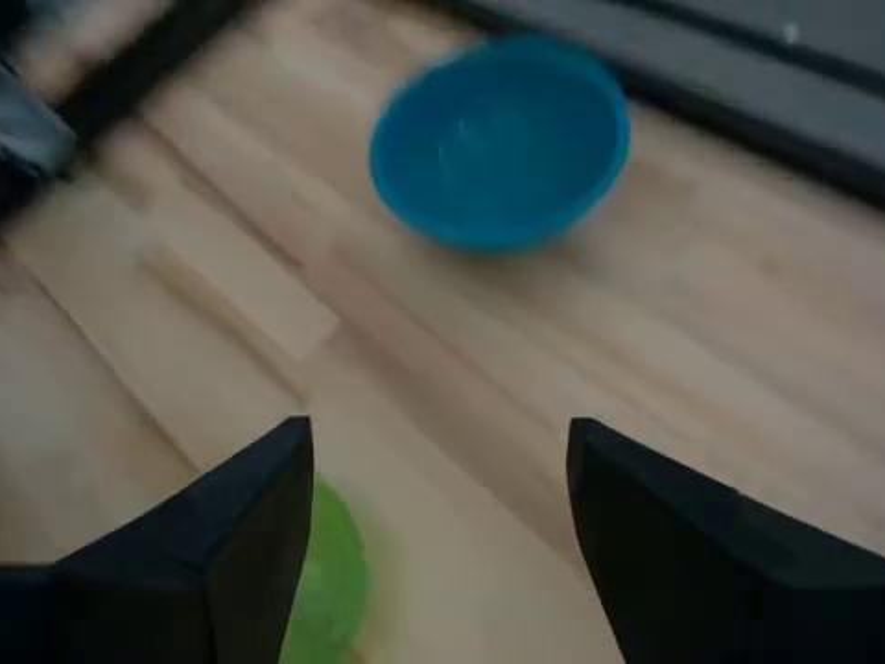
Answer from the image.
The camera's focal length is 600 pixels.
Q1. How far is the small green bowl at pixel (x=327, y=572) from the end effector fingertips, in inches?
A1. 9.9 in.

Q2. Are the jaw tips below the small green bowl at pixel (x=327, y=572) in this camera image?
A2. No.

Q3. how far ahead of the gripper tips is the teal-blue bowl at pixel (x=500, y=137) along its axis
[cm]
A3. 32.4 cm.

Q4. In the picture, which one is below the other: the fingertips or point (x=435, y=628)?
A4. Point (x=435, y=628).

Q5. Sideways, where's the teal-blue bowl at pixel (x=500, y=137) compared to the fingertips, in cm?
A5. 6.7 cm to the right.

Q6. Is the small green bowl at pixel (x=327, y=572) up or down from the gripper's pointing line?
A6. Down.

